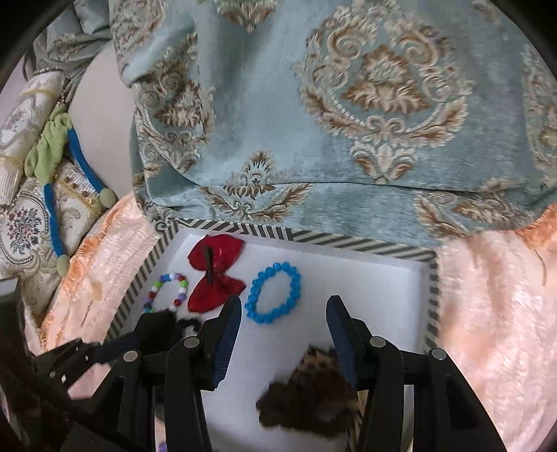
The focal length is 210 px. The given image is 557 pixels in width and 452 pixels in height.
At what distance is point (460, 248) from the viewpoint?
0.562ft

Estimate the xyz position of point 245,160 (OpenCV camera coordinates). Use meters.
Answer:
(-0.051, -0.127, 0.296)

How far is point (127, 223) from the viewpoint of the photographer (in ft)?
1.283

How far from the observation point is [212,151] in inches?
12.12

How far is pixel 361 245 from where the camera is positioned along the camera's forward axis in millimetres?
195

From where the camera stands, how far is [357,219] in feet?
0.794

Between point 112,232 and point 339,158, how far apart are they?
1.553 ft

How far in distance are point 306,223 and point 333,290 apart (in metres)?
0.095

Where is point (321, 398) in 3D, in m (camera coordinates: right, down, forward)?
(0.030, 0.114, 0.130)

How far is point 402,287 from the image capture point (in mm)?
182

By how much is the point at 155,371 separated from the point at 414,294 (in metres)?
0.209

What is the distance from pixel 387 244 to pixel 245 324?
157mm

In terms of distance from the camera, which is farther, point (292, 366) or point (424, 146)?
point (424, 146)

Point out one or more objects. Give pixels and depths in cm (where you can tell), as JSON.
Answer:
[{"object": "blue bracelet", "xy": [275, 297]}, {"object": "leopard bow", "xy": [310, 396], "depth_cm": 13.2}, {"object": "tray", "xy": [432, 278], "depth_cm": 15.6}, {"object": "teal patterned cushion", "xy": [331, 122], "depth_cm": 21.6}]

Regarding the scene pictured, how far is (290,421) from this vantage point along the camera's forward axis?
122 mm

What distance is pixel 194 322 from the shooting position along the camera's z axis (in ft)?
0.686

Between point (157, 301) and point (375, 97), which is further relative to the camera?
point (157, 301)

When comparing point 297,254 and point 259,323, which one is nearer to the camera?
point 259,323
